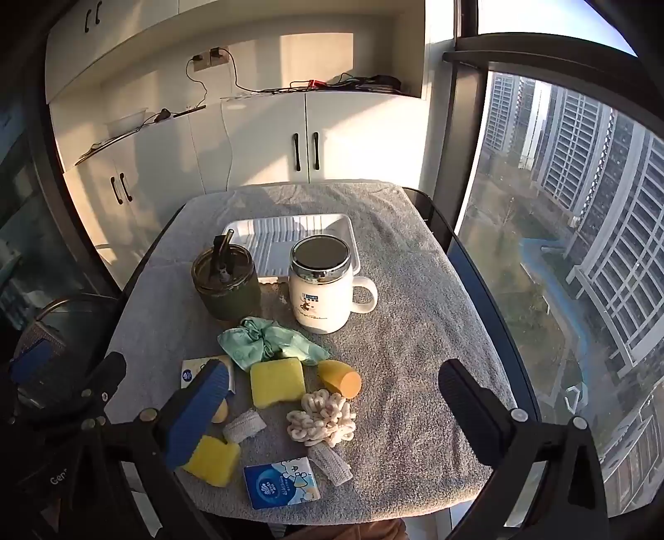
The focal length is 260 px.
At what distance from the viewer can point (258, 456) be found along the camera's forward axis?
0.246 metres

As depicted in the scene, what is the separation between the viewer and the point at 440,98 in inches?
23.47

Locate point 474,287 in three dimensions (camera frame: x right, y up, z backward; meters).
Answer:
(0.276, 0.003, -0.442)

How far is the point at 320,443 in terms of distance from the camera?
246 millimetres

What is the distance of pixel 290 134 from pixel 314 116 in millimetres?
95

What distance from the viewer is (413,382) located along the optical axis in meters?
0.314

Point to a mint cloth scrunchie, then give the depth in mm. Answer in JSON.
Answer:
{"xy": [265, 338], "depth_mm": 318}

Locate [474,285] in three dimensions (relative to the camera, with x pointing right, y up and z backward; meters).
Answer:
(0.279, 0.007, -0.446)

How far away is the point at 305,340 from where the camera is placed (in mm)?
341

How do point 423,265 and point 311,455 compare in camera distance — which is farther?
point 423,265

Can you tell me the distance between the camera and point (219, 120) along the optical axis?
614 mm

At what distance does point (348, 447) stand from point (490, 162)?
110.9 cm

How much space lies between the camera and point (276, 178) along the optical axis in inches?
31.23

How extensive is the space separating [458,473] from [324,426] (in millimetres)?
180

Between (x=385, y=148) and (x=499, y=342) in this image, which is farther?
(x=385, y=148)

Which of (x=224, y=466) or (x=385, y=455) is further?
(x=385, y=455)

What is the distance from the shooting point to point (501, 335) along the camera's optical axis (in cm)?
36.3

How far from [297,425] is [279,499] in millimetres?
92

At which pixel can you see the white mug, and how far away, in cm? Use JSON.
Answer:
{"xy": [321, 290], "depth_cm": 30.9}

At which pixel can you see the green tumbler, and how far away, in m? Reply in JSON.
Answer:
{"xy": [226, 286], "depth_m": 0.295}

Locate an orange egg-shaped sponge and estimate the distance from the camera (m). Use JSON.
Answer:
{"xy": [340, 377], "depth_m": 0.287}

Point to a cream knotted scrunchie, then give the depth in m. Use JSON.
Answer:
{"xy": [323, 417], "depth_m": 0.266}

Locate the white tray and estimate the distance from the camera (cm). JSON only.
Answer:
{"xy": [265, 236], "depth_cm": 54.1}
